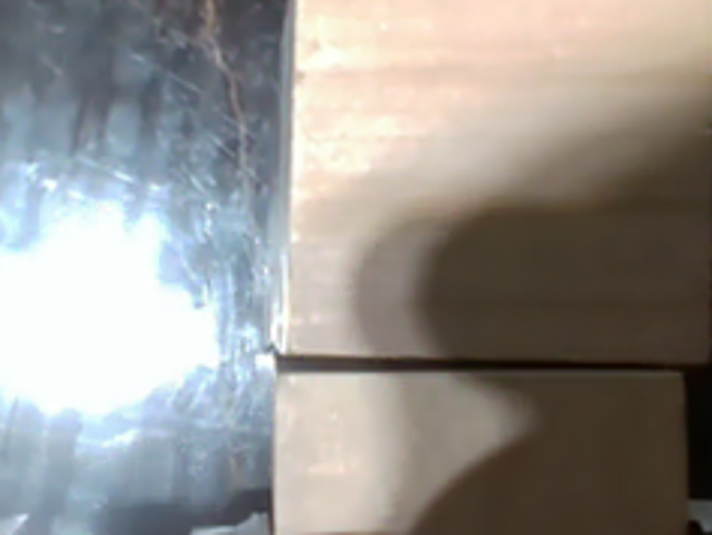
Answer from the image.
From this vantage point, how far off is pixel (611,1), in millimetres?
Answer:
about 199 millimetres
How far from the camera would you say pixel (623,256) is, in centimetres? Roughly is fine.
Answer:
about 20 centimetres
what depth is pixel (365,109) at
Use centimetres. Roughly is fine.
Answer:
about 20 centimetres
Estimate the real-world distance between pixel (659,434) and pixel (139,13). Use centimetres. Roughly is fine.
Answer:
about 12 centimetres
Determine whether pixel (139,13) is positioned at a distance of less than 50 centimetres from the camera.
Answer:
yes
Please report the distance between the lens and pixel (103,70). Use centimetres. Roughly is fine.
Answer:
about 25 centimetres
